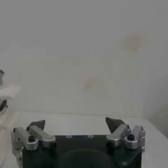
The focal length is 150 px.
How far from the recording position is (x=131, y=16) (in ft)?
1.872

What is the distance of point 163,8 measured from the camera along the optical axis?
0.572 meters

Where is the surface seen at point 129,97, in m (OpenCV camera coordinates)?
(0.190, 0.055, 0.651)

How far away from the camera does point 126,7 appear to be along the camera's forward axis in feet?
1.843

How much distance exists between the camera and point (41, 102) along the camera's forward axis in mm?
630

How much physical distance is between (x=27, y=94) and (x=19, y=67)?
0.116m

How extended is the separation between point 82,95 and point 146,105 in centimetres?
28.2

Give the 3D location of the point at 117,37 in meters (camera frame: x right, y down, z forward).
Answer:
(0.128, -0.178, 0.586)

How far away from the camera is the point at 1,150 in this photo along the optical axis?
317 mm

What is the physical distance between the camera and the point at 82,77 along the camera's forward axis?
61.5cm

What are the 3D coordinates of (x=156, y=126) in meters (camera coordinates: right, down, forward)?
(0.323, 0.192, 0.698)

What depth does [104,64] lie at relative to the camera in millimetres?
608

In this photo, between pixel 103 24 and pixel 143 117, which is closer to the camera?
pixel 103 24

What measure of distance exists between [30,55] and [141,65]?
0.446 m

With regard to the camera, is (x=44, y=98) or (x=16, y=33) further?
(x=44, y=98)

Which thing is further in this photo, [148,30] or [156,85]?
[156,85]

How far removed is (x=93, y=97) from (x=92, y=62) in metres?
0.146

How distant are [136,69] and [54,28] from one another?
36.2 centimetres

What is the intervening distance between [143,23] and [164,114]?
397mm

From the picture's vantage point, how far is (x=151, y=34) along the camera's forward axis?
1.942 feet

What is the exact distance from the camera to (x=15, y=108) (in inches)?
24.79
